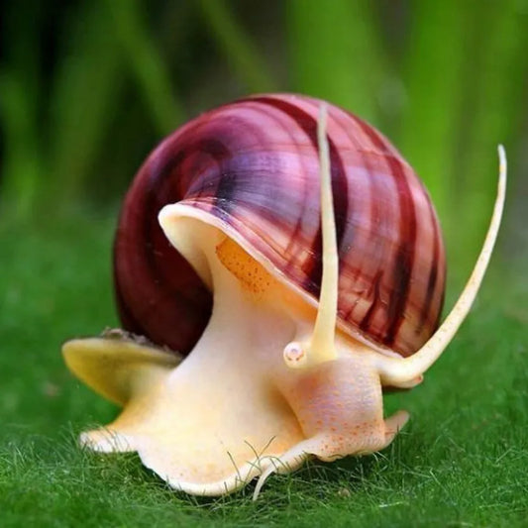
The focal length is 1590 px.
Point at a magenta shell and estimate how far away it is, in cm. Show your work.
Position in the image: (284, 222)
Opposite edges: (124, 204), (439, 237)
Size in pixels = √((439 − 124)² + (237 − 204)²) = 317 px
Physical size ≈ 3.7 cm
Depth = focal length × physical size / size in pixels = 1590 × 3.7 / 317 = 18.6 cm
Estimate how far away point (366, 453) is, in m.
0.18
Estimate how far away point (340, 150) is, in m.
0.19
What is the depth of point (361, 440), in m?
0.18
